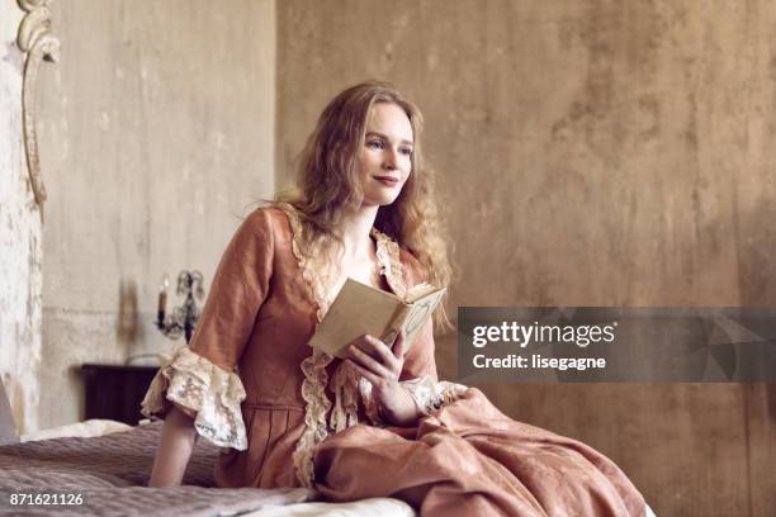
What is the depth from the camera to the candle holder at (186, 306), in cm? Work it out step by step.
Edge pixels: (188, 270), (171, 339)
Actual size parallel to the image plane ≈ 36.4 cm
Size in pixels = sqrt((188 - 171)^2 + (339 - 270)^2) = 71 px
Focal length ≈ 990 px
Depth = focal length * actual size / size in pixels = 990 * 36.4 / 71 = 507.5 cm
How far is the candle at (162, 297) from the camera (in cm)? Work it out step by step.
Edge pixels: (165, 274), (160, 326)
Actual size parallel to the image plane ≈ 25.5 cm
Size in pixels = sqrt((165 - 160)^2 + (326 - 274)^2) = 52 px
Depth = focal length * actual size / size in pixels = 990 * 25.5 / 52 = 485.5 cm
